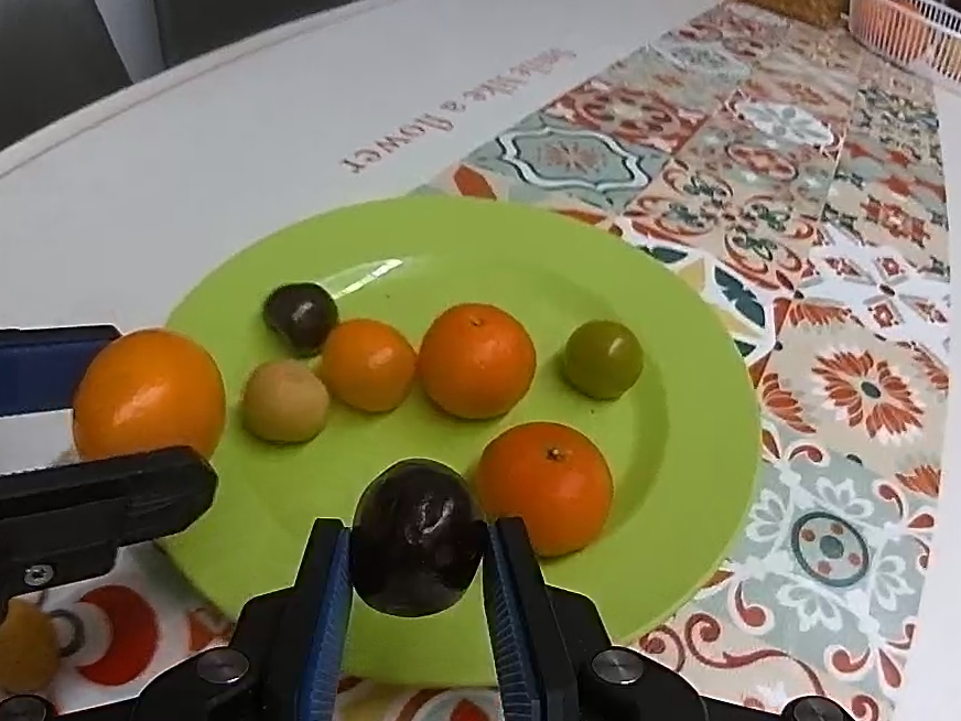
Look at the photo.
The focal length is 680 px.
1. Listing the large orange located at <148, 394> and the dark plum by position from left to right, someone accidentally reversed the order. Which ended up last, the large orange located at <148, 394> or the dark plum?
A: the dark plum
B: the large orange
B
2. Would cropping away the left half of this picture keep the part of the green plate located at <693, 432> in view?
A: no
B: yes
B
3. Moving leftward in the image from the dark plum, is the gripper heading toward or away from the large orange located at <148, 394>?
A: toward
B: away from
A
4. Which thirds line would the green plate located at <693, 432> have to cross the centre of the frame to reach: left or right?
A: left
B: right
A
